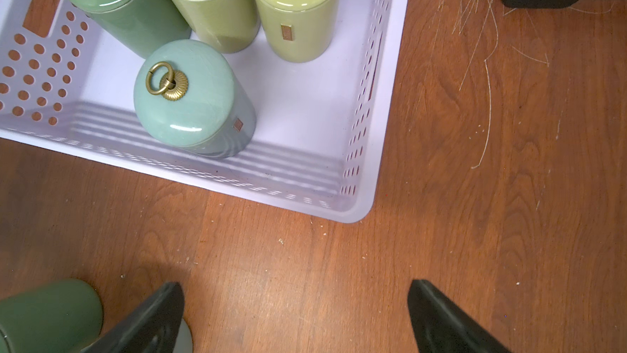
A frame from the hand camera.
If the image were cropped to keep only x < width / 2, would the part of the basket at (52,86) be cut out?
Answer:
No.
Nudging the blue-green tea canister at (193,107) so it sits nearer the image's vertical centre line means moving it which way, left or right?
Answer:
Right.
If a left-to-right scan line sweeps across the photo, does it pass the gripper before or after the blue-green tea canister at (193,107)?
Answer:
After.
